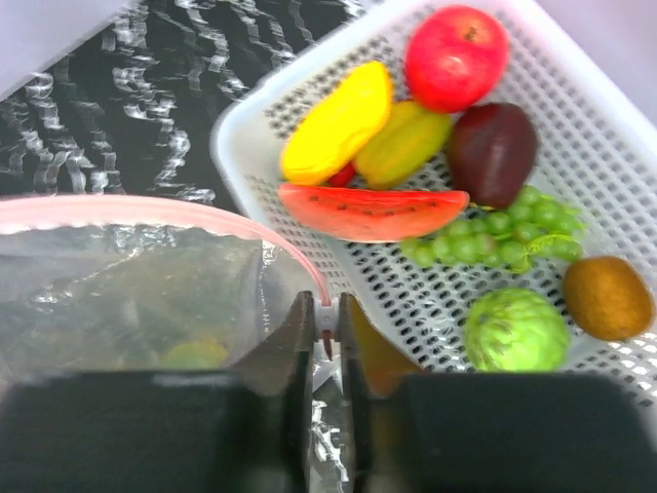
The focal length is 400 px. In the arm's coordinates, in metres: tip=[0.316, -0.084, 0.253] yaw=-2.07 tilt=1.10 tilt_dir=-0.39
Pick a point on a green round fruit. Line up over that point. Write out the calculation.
Green round fruit: at (516, 333)
Spot straight below the gripper: (327, 303)
Error right in the image ~ 0.100 m
Error up in the image ~ -0.010 m
Image right, in the arm's axes = (cos(yaw), sin(yaw)) = (cos(-2.07), sin(-2.07)) = (-0.479, -0.878)
Image up, in the arm's axes = (-sin(yaw), cos(yaw)) = (0.878, -0.479)
Move = error right * image right + error up * image up = 0.100 * (-0.479, -0.878) + (-0.010) * (0.878, -0.479) = (-0.057, -0.083) m
Target = tip + move = (0.316, -0.084) + (-0.057, -0.083) = (0.259, -0.167) m
Length of the move = sqrt((-0.057)**2 + (-0.083)**2) = 0.101 m
Lined up before moving (within 0.02 m)? 0.101 >= 0.02, so no
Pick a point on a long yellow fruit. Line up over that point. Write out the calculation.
Long yellow fruit: at (336, 128)
Spot straight below the gripper: (327, 303)
Error right in the image ~ -0.026 m (as if seen from straight overhead; perspective puts the point's pixel right of the landing spot)
Error up in the image ~ 0.153 m
Image right, in the arm's axes = (cos(yaw), sin(yaw)) = (cos(-2.07), sin(-2.07)) = (-0.479, -0.878)
Image up, in the arm's axes = (-sin(yaw), cos(yaw)) = (0.878, -0.479)
Move = error right * image right + error up * image up = -0.026 * (-0.479, -0.878) + 0.153 * (0.878, -0.479) = (0.147, -0.050) m
Target = tip + move = (0.316, -0.084) + (0.147, -0.050) = (0.463, -0.134) m
Length of the move = sqrt(0.147**2 + (-0.050)**2) = 0.155 m
Lined up before moving (within 0.02 m)? 0.155 >= 0.02, so no
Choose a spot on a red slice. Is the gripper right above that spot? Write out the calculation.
Red slice: at (352, 215)
Spot straight below the gripper: (327, 303)
Error right in the image ~ -0.017 m (as if seen from straight overhead; perspective puts the point's pixel right of the landing spot)
Error up in the image ~ 0.087 m
Image right, in the arm's axes = (cos(yaw), sin(yaw)) = (cos(-2.07), sin(-2.07)) = (-0.479, -0.878)
Image up, in the arm's axes = (-sin(yaw), cos(yaw)) = (0.878, -0.479)
Move = error right * image right + error up * image up = -0.017 * (-0.479, -0.878) + 0.087 * (0.878, -0.479) = (0.085, -0.027) m
Target = tip + move = (0.316, -0.084) + (0.085, -0.027) = (0.401, -0.111) m
Length of the move = sqrt(0.085**2 + (-0.027)**2) = 0.089 m
Lined up (within 0.02 m)? 0.089 >= 0.02, so no
